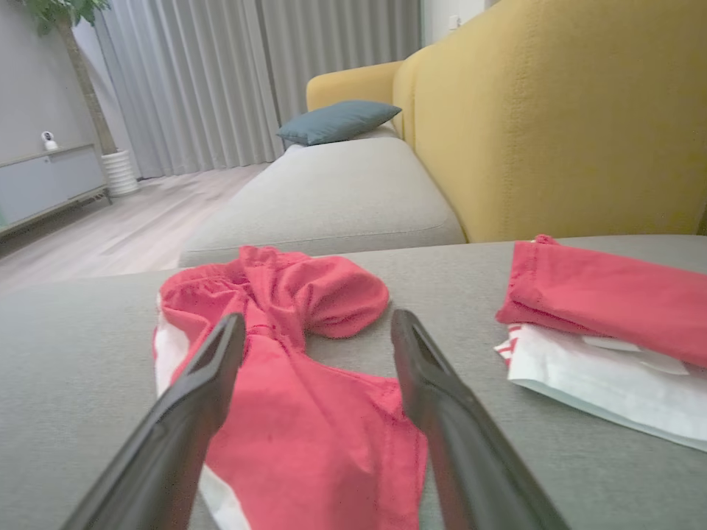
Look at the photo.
1. Which one's further back, the spot at pixel <175, 412> or the spot at pixel <115, 117>?
the spot at pixel <115, 117>
2. Based on this photo, what's the distance between the spot at pixel <655, 475> and the spot at pixel <115, 117>? Round it.
450 cm
3. If you measured from the camera, would the spot at pixel <60, 431> or the spot at pixel <549, 173> be closer?
the spot at pixel <60, 431>
